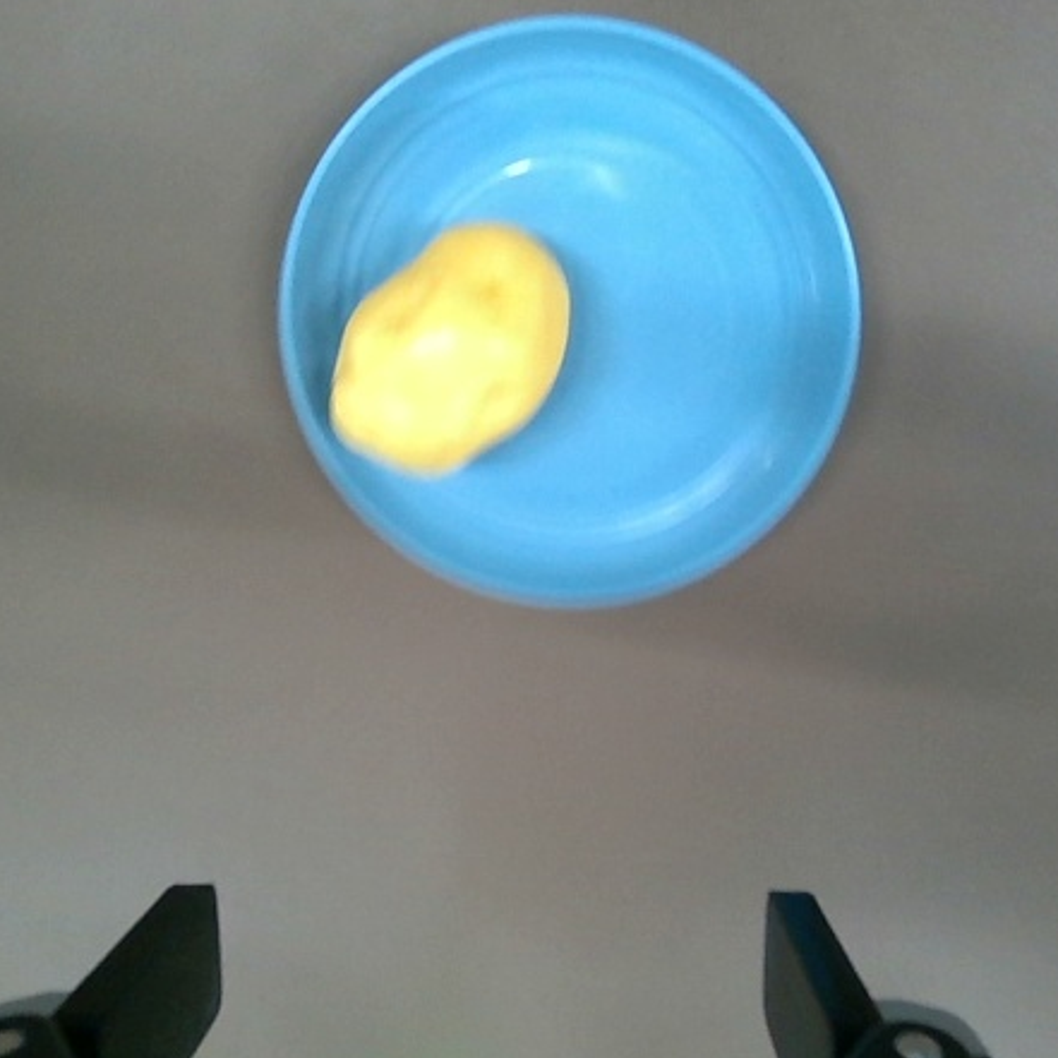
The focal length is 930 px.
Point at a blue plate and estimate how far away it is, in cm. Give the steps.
Position in the image: (682, 202)
Endpoints: (279, 311), (857, 311)
Size in the image = 857 - 279 = 578 px
Real size ≈ 19.7 cm
Distance = focal length · real size / size in the image = 930 · 19.7 / 578 = 31.7 cm
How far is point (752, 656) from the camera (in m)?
0.394
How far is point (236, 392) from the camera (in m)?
0.356
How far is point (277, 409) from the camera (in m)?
0.358
